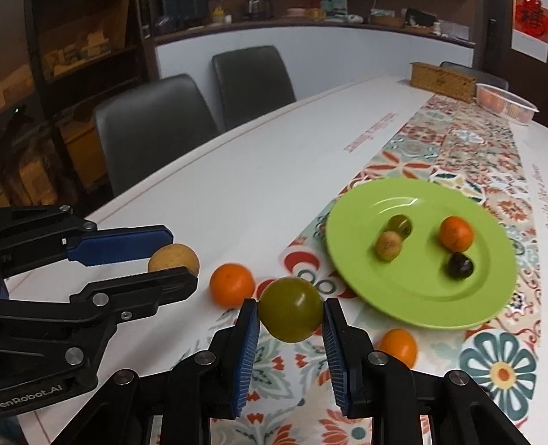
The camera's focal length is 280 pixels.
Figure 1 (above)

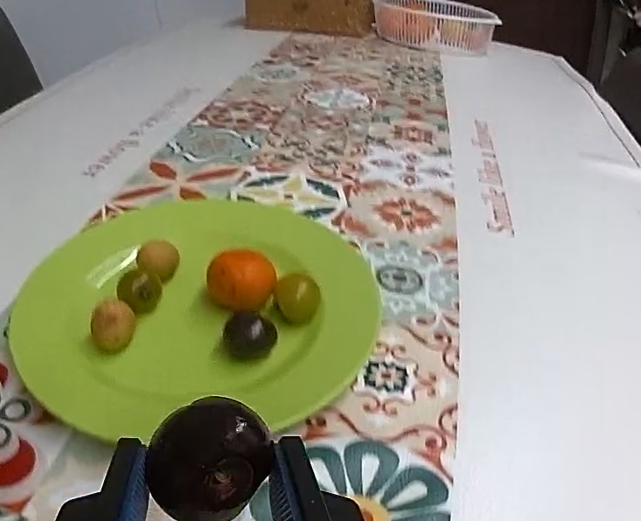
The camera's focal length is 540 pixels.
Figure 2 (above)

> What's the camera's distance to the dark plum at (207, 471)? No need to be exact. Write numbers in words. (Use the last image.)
ten centimetres
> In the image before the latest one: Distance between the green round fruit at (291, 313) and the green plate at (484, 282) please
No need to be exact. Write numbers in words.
twenty-three centimetres
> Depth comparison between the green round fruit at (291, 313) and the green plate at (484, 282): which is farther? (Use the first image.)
the green plate
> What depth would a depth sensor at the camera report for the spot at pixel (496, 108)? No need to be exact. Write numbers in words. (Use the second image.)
seventy centimetres
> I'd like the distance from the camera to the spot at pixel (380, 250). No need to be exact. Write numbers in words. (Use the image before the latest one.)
twenty-five centimetres
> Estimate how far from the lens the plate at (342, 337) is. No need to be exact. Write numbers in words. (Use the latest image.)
twenty-nine centimetres
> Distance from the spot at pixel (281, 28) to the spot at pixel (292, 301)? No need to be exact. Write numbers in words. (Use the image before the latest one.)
one hundred forty-three centimetres
